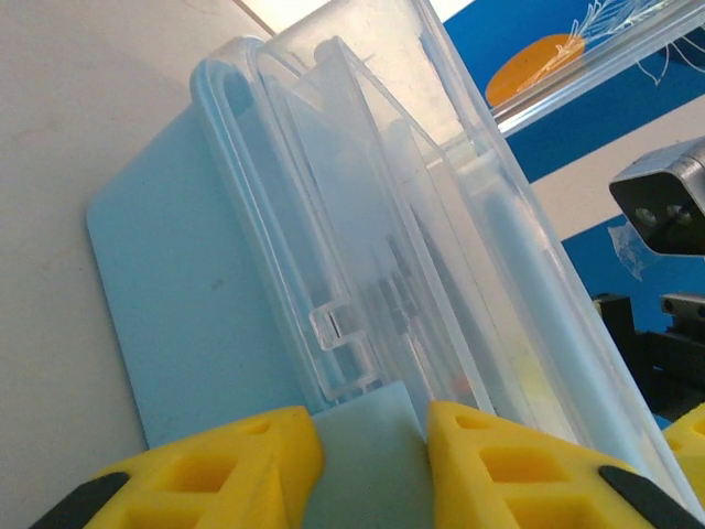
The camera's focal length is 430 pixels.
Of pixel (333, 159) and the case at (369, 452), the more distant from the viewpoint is pixel (333, 159).
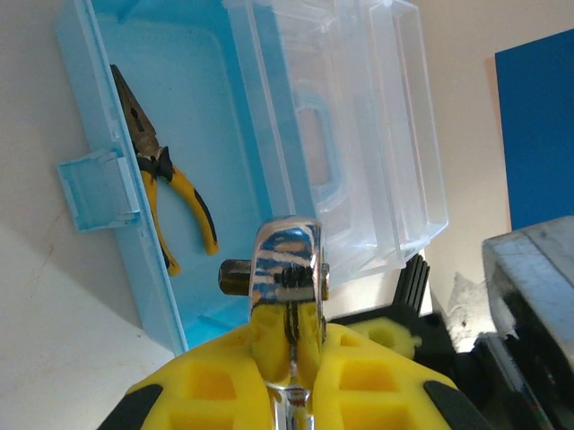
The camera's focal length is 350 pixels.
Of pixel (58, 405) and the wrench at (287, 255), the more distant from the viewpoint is pixel (58, 405).
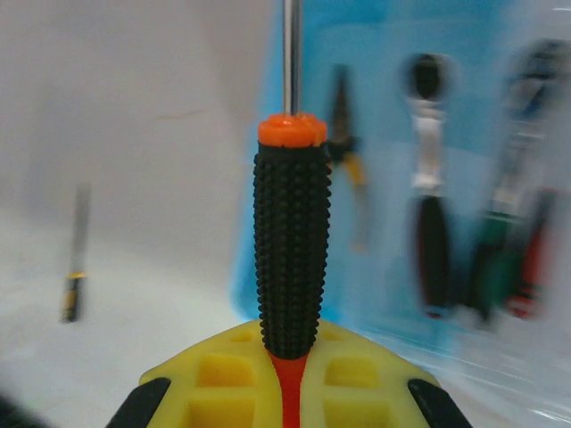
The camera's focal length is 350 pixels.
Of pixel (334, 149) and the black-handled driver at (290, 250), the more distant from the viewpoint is pixel (334, 149).
